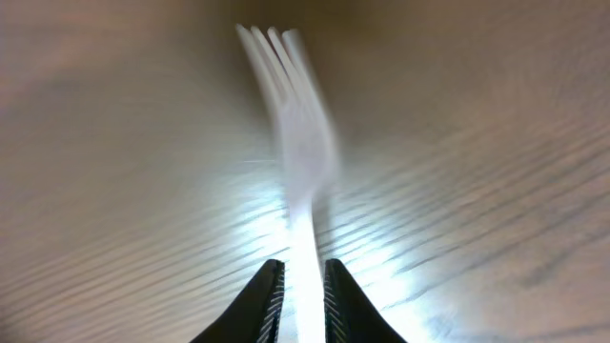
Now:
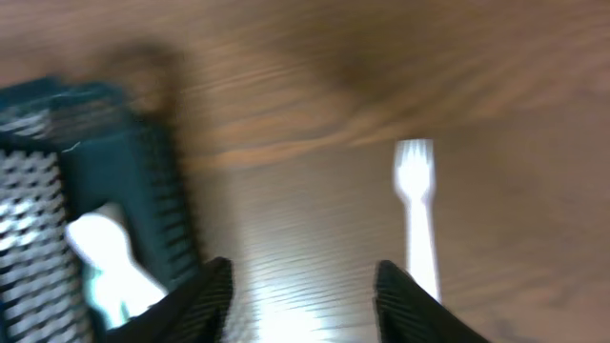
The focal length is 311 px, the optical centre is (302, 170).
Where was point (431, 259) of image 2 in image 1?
[301, 251]
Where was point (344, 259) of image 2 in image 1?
[158, 275]
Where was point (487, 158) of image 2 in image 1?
[378, 29]
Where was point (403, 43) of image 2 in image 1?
out of view
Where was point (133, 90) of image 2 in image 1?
out of view
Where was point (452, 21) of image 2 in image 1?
out of view
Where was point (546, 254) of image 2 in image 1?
[517, 205]
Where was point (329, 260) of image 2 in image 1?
[135, 281]
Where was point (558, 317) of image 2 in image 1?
[534, 297]
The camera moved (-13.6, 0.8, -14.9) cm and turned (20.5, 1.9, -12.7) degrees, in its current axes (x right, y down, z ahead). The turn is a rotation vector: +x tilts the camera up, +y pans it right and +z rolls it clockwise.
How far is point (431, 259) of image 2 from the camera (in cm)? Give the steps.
In image 1: (301, 251)
Lens distortion: small
Corrected for the turn = (301, 251) rotated by (-20.5, -1.9, 12.7) degrees = (255, 384)
Disparity in x = 255 − 431 = -176 px
Pixels from centre = 255 − 302 = -47 px
Depth = (focal length × move right − pixels from centre × move ahead) ÷ disparity = (311 × (-13.6) − (-47) × (-14.9)) ÷ (-176) = (-4229.6 − 700.3) ÷ (-176) = -4929.9 ÷ (-176) = 28.0 cm
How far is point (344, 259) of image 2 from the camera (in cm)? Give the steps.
In image 1: (158, 275)
Lens distortion: small
Corrected for the turn = (158, 275) rotated by (-20.5, -1.9, 12.7) degrees = (77, 378)
Disparity in x = 77 − 344 = -267 px
Pixels from centre = 77 − 302 = -225 px
Depth = (focal length × move right − pixels from centre × move ahead) ÷ disparity = (311 × (-13.6) − (-225) × (-14.9)) ÷ (-267) = (-4229.6 − 3352.5) ÷ (-267) = -7582.1 ÷ (-267) = 28.4 cm
